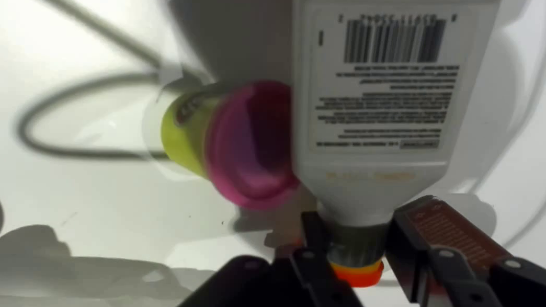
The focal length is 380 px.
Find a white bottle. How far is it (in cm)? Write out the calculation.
Position in the image: (389, 48)
Opposite edges: (294, 111), (465, 111)
Apparent size = 465 - 294 = 171 px
Actual size ≈ 5.2 cm
Depth = focal length × actual size / apparent size = 380 × 5.2 / 171 = 11.6 cm
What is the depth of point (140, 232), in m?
0.218
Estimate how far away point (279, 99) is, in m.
0.135
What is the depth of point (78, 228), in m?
0.208
